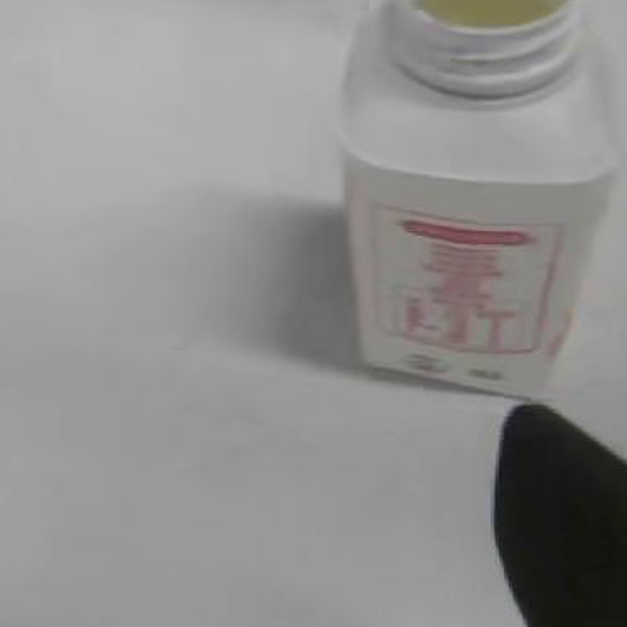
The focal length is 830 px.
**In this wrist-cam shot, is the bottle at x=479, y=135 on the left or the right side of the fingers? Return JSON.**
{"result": "right"}

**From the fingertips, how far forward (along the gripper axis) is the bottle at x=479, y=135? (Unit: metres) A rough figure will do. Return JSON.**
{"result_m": 0.06}

